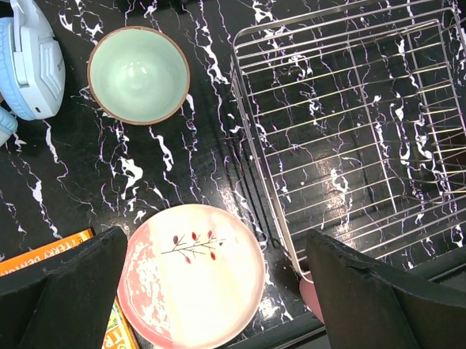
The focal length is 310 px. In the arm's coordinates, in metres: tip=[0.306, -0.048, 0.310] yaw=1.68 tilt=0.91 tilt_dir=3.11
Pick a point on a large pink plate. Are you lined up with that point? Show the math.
Large pink plate: at (191, 288)
Going straight down, the gripper lands at: (180, 211)
Offset right in the image: about 0.016 m
Offset up in the image: about -0.108 m
Image right, in the arm's axes = (cos(yaw), sin(yaw)) = (cos(1.68), sin(1.68)) = (-0.109, 0.994)
Image up, in the arm's axes = (-sin(yaw), cos(yaw)) = (-0.994, -0.109)
Move = offset right * image right + offset up * image up = 0.016 * (-0.109, 0.994) + (-0.108) * (-0.994, -0.109) = (0.106, 0.028) m
Goal = tip + move = (0.306, -0.048) + (0.106, 0.028) = (0.412, -0.020) m
Distance to move = sqrt(0.106^2 + 0.028^2) = 0.110 m
Lined up (within 0.02 m)? 0.110 >= 0.02, so no
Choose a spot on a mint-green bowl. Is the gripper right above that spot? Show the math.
Mint-green bowl: at (138, 67)
Going straight down, the gripper lands at: (180, 211)
Offset right in the image: about -0.061 m
Offset up in the image: about 0.188 m
Image right, in the arm's axes = (cos(yaw), sin(yaw)) = (cos(1.68), sin(1.68)) = (-0.109, 0.994)
Image up, in the arm's axes = (-sin(yaw), cos(yaw)) = (-0.994, -0.109)
Move = offset right * image right + offset up * image up = -0.061 * (-0.109, 0.994) + 0.188 * (-0.994, -0.109) = (-0.180, -0.081) m
Goal = tip + move = (0.306, -0.048) + (-0.180, -0.081) = (0.126, -0.129) m
Distance to move = sqrt((-0.180)^2 + (-0.081)^2) = 0.197 m
Lined up (within 0.02 m)? 0.197 >= 0.02, so no
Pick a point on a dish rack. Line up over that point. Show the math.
Dish rack: at (350, 91)
Going straight down, the gripper lands at: (180, 211)
Offset right in the image: about 0.267 m
Offset up in the image: about 0.197 m
Image right, in the arm's axes = (cos(yaw), sin(yaw)) = (cos(1.68), sin(1.68)) = (-0.109, 0.994)
Image up, in the arm's axes = (-sin(yaw), cos(yaw)) = (-0.994, -0.109)
Move = offset right * image right + offset up * image up = 0.267 * (-0.109, 0.994) + 0.197 * (-0.994, -0.109) = (-0.225, 0.244) m
Goal = tip + move = (0.306, -0.048) + (-0.225, 0.244) = (0.081, 0.196) m
Distance to move = sqrt((-0.225)^2 + 0.244^2) = 0.332 m
Lined up before the move (within 0.02 m)? 0.332 >= 0.02, so no
